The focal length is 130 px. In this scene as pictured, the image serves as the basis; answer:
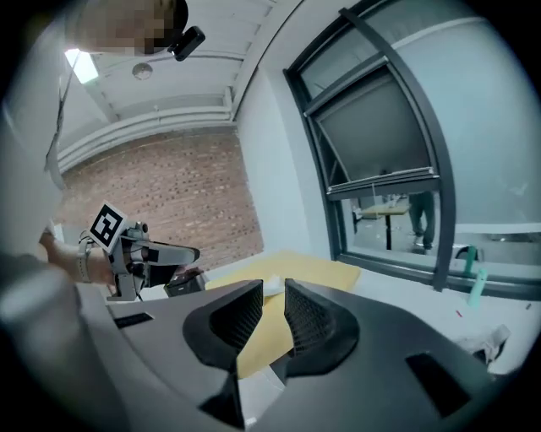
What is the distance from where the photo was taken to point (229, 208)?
1864mm

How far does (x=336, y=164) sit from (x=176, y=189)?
6.511 ft

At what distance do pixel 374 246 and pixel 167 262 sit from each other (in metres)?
1.408

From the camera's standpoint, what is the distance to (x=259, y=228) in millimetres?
2072

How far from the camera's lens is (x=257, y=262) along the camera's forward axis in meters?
0.852

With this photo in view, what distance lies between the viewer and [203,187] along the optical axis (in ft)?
5.559

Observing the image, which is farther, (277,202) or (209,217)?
(209,217)

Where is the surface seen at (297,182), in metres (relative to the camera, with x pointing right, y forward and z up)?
(0.217, 1.018, 0.294)

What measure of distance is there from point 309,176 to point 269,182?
50.8 centimetres

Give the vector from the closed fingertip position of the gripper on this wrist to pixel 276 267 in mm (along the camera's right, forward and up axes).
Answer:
(40, 634, -236)

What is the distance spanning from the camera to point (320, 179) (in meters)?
1.091

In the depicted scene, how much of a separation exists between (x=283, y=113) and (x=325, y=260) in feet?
3.993

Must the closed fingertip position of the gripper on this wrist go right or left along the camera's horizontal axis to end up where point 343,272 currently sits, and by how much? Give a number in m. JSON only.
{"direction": "right", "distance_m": 0.336}

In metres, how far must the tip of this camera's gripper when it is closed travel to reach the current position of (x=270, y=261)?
0.755

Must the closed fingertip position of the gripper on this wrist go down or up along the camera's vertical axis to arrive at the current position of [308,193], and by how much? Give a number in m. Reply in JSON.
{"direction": "up", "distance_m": 0.265}

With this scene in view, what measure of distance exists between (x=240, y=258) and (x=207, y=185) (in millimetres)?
1212

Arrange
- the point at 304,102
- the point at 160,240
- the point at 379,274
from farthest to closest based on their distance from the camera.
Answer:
the point at 160,240 → the point at 304,102 → the point at 379,274

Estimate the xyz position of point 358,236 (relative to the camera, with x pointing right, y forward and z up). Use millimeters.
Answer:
(867, 1132, -179)

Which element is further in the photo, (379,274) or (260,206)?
(260,206)

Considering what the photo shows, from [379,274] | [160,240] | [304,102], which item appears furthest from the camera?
[160,240]

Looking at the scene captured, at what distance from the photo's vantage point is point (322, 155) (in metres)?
1.045

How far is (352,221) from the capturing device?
1.152 metres

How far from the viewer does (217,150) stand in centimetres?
176.2

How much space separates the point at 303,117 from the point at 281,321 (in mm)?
1466

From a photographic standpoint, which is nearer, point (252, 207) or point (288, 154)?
point (288, 154)

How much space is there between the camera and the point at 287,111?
0.973m

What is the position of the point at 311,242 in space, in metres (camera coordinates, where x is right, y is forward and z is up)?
(0.349, 1.086, -0.209)
